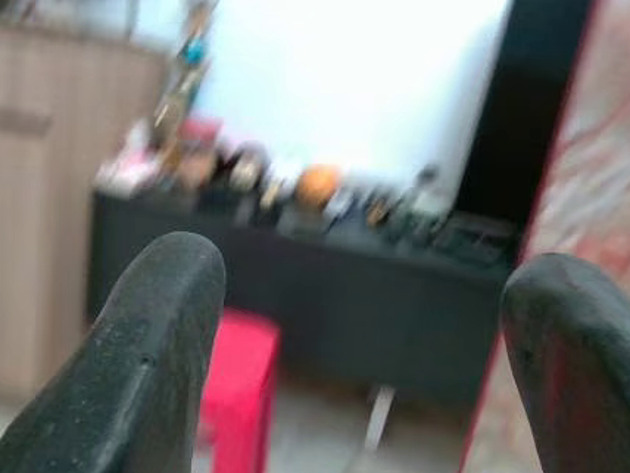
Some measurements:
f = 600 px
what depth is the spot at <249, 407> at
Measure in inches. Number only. 34.0
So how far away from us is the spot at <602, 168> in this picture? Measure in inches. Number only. 25.3
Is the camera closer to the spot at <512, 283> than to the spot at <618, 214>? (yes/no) Yes.
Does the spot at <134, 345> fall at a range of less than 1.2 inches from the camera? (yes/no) No.
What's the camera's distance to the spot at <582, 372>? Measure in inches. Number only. 3.0
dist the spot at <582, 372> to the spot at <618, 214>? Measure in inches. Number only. 25.6
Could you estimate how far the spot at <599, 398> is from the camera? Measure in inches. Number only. 2.8
